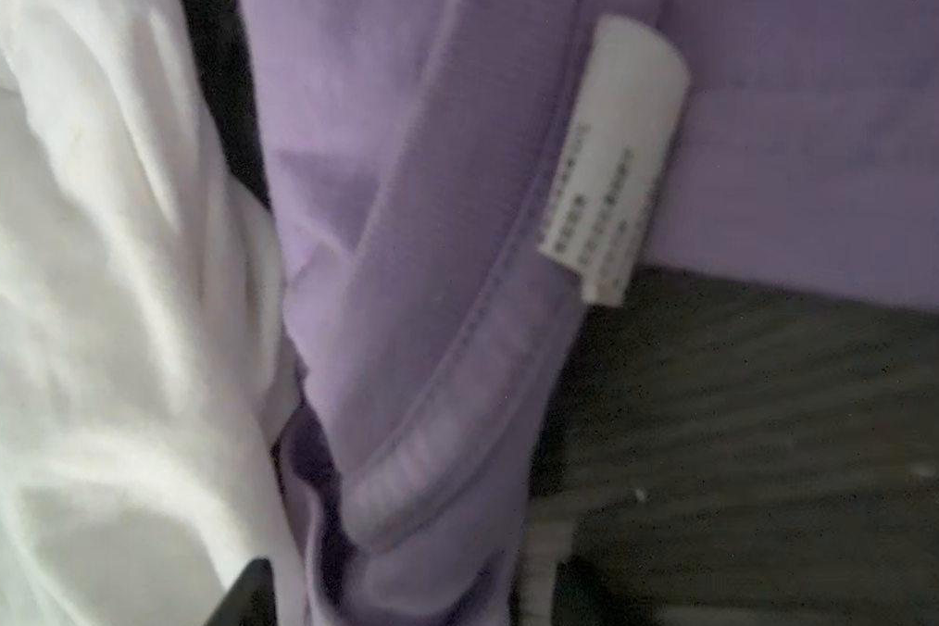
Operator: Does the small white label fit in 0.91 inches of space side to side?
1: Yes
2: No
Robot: 1: Yes
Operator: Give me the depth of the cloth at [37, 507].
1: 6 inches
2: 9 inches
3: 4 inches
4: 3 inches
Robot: 3: 4 inches
